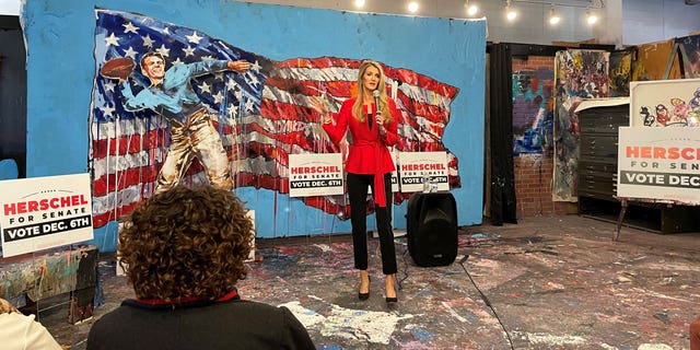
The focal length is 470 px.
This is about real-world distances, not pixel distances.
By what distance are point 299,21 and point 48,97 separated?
7.99ft

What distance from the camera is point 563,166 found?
6535 mm

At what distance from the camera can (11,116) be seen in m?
4.50

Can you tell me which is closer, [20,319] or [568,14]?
[20,319]

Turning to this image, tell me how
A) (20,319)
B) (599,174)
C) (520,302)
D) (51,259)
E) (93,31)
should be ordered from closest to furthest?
(20,319) < (51,259) < (520,302) < (93,31) < (599,174)

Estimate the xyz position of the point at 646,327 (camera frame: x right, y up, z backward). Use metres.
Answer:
(1.74, -0.90, -2.78)

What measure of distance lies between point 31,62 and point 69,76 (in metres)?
0.31

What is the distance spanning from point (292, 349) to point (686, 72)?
6742 mm

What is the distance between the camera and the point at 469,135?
18.5 feet

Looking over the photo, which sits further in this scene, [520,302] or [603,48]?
[603,48]

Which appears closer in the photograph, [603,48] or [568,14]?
[603,48]

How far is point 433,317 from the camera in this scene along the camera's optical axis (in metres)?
2.96

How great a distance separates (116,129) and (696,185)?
18.0 ft

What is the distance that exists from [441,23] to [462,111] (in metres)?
1.03

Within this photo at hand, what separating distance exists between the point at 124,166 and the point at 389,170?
2.64 metres

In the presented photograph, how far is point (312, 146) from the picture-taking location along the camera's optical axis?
16.5 feet

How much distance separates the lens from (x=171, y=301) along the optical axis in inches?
37.2

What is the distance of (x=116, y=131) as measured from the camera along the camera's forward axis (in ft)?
14.4

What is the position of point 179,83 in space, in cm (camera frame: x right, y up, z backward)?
(-161, 87, -450)

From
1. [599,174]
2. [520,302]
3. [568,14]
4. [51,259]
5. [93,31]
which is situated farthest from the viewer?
[568,14]

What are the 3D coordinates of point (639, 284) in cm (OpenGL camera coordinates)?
(217, -82, -356)

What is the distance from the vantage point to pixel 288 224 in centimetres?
500

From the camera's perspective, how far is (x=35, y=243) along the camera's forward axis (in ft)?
8.93
